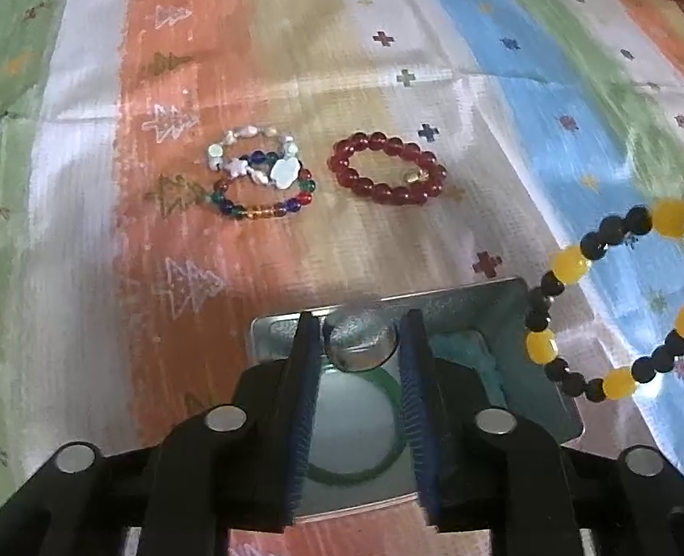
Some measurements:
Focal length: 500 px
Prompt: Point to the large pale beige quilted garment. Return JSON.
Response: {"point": null}

Prompt: Give the pixel coordinates of the small gray box. Return JSON.
Response: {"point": [513, 321]}

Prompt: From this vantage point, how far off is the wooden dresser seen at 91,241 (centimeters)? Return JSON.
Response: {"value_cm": null}

Prompt: How much distance lies between pixel 282,76 and pixel 26,86, point to point (centimeters)? Return JSON.
Response: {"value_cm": 21.8}

Prompt: Find which of the striped blanket seen at 552,112 and pixel 518,455 lies farther from the camera. Return JSON.
Response: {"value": "striped blanket seen at 552,112"}

